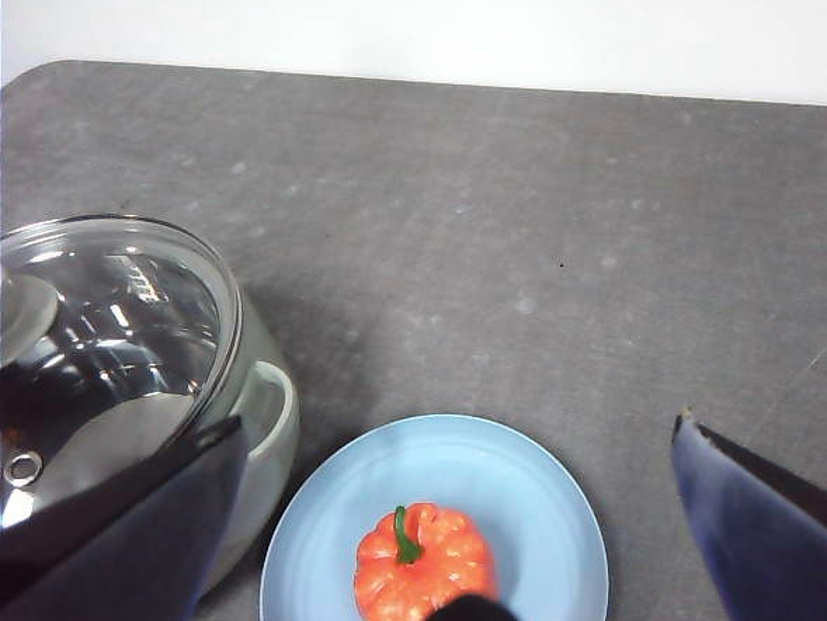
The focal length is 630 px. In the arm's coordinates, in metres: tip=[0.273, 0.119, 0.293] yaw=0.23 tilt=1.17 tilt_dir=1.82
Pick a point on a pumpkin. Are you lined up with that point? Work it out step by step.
Pumpkin: pixel (423, 572)
Where the gripper would land if it went straight down: below the picture
Error right in the picture ≈ -0.029 m
Error up in the picture ≈ 0.064 m
Picture right, in the arm's axes = (cos(yaw), sin(yaw)) = (cos(0.23), sin(0.23)) = (0.974, 0.228)
Picture up, in the arm's axes = (-sin(yaw), cos(yaw)) = (-0.228, 0.974)
Move = error right × picture right + error up × picture up = -0.029 × (0.974, 0.228) + 0.064 × (-0.228, 0.974) = (-0.043, 0.056) m
New position = tip + move = (0.273, 0.119) + (-0.043, 0.056) = (0.230, 0.175) m
Distance to move = √((-0.043)² + 0.056²) = 0.071 m
Lined up (within 0.02 m)? 0.071 ≥ 0.02, so no
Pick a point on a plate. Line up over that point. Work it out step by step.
Plate: pixel (548, 524)
Where the gripper would land if it went straight down: below the picture
Error right in the picture ≈ 0.044 m
Error up in the picture ≈ 0.113 m
Picture right, in the arm's axes = (cos(yaw), sin(yaw)) = (cos(0.23), sin(0.23)) = (0.974, 0.228)
Picture up, in the arm's axes = (-sin(yaw), cos(yaw)) = (-0.228, 0.974)
Move = error right × picture right + error up × picture up = 0.044 × (0.974, 0.228) + 0.113 × (-0.228, 0.974) = (0.017, 0.120) m
New position = tip + move = (0.273, 0.119) + (0.017, 0.120) = (0.290, 0.239) m
Distance to move = √(0.017² + 0.120²) = 0.121 m
Lined up already (within 0.02 m)? 0.121 ≥ 0.02, so no
